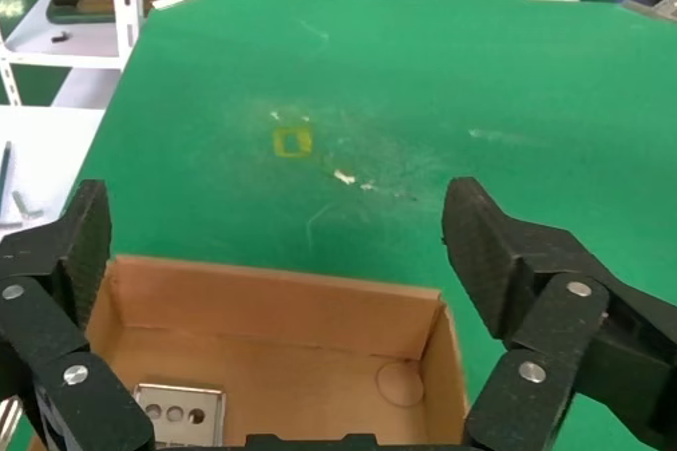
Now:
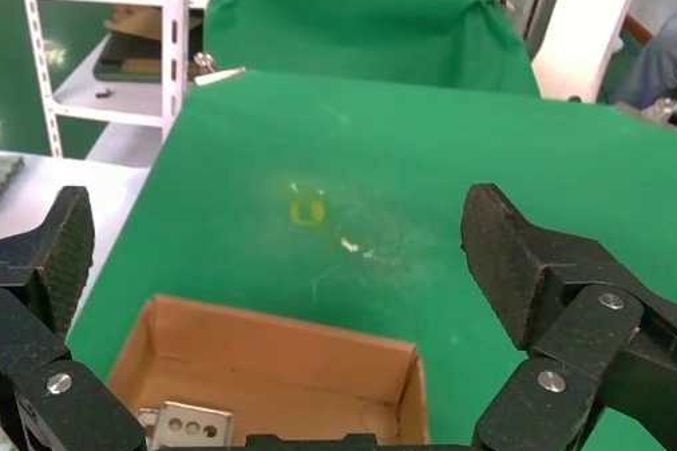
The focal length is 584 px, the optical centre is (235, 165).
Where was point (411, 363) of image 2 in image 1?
[436, 313]
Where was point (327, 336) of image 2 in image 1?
[331, 288]
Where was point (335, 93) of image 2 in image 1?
[312, 8]
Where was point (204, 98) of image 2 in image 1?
[164, 23]
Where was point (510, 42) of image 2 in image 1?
out of view
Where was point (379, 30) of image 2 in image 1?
out of view
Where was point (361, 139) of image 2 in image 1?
[347, 57]
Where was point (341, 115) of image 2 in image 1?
[322, 32]
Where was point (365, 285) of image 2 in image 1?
[367, 222]
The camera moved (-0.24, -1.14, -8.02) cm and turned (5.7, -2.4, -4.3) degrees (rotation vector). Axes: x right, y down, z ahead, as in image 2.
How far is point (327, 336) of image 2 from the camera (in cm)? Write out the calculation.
Match in image 1: (331, 288)
Lens distortion: small
Without the rotation = (331, 288) rotated by (-5.7, 2.4, 4.3) degrees = (347, 359)
Disparity in y = 359 - 336 = 23 px
Pixels from centre = 359 - 165 = 194 px
Depth = (focal length * move down - pixels from centre * move ahead) / disparity = (584 * (-1.14) - 194 * (-8.02)) / 23 = (-665.76 - (-1555.88)) / 23 = 890.12 / 23 = 38.7 cm
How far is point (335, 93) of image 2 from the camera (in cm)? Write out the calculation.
Match in image 1: (312, 8)
Lens distortion: small
Without the rotation = (312, 8) rotated by (-5.7, 2.4, 4.3) degrees = (344, 75)
Disparity in y = 75 - 93 = -18 px
Pixels from centre = 75 - 165 = -90 px
Depth = (focal length * move down - pixels from centre * move ahead) / disparity = (584 * (-1.14) - (-90) * (-8.02)) / (-18) = (-665.76 - 721.8) / (-18) = -1387.56 / (-18) = 77.1 cm
